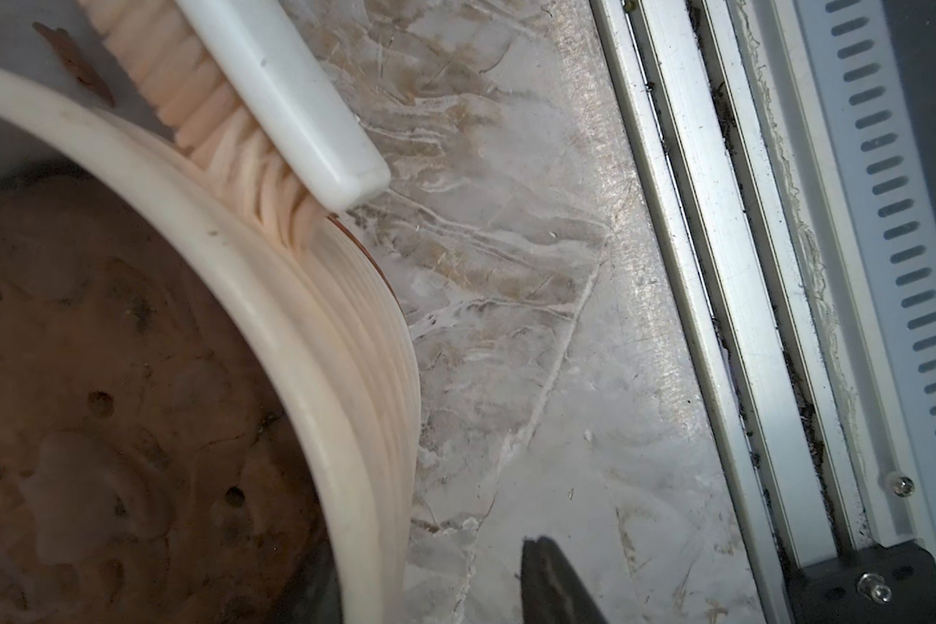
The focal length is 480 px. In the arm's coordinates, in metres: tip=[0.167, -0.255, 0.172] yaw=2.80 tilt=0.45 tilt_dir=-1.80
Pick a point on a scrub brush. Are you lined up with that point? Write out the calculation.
Scrub brush: pixel (238, 19)
Where the gripper would land: (457, 384)
Gap right in the picture: about -0.036 m
Gap up in the picture: about 0.096 m
Picture right, in the arm's axes = (cos(yaw), sin(yaw)) = (cos(2.80), sin(2.80)) = (-0.942, 0.335)
Picture up, in the arm's axes = (-sin(yaw), cos(yaw)) = (-0.335, -0.942)
Move = gap right * picture right + gap up * picture up = -0.036 * (-0.942, 0.335) + 0.096 * (-0.335, -0.942) = (0.002, -0.102) m
Goal = tip + move = (0.167, -0.255) + (0.002, -0.102) = (0.169, -0.357) m
Distance to move = sqrt(0.002^2 + (-0.102)^2) = 0.102 m
Lined up (within 0.02 m)? 0.102 >= 0.02, so no
